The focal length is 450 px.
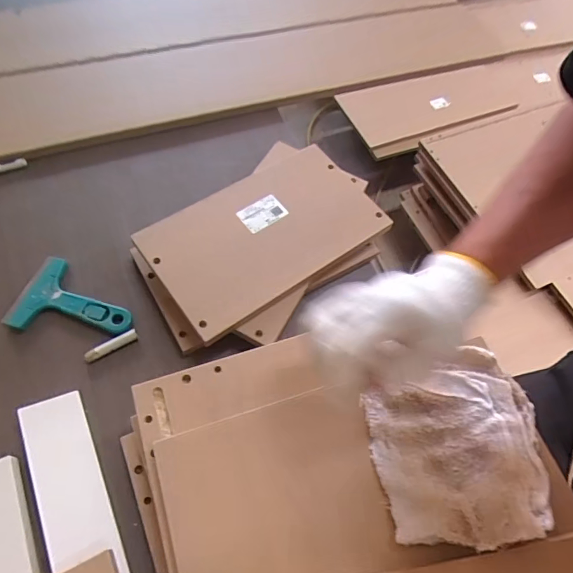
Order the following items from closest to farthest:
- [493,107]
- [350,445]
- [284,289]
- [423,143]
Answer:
1. [350,445]
2. [284,289]
3. [423,143]
4. [493,107]

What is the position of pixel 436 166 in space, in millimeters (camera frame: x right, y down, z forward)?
(422, -338, 1253)

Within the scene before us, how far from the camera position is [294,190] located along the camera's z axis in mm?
615

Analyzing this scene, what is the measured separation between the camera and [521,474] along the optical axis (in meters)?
0.370

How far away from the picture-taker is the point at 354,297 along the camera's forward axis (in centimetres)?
35.2

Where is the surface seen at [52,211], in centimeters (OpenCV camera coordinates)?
(-32.0, -10.3, 61.0)

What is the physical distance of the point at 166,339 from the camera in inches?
21.53

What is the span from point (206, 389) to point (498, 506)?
0.274m

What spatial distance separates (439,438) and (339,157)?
128.8 cm

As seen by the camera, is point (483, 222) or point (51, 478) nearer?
point (483, 222)

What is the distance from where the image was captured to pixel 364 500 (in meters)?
0.393

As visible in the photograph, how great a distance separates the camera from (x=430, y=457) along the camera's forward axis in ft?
1.308

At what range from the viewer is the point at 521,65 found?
163.0cm

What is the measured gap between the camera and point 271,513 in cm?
38.7

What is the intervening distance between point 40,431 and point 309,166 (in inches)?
18.41

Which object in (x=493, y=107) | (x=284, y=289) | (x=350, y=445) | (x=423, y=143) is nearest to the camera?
(x=350, y=445)

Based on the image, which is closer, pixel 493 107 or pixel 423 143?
pixel 423 143

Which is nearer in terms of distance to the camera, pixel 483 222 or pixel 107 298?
pixel 483 222

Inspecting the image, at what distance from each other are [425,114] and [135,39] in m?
1.005

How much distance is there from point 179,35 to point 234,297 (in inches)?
28.58

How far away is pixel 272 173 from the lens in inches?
24.21

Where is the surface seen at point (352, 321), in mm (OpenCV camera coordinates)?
(51, 27, 340)

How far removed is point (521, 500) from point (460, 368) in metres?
0.127
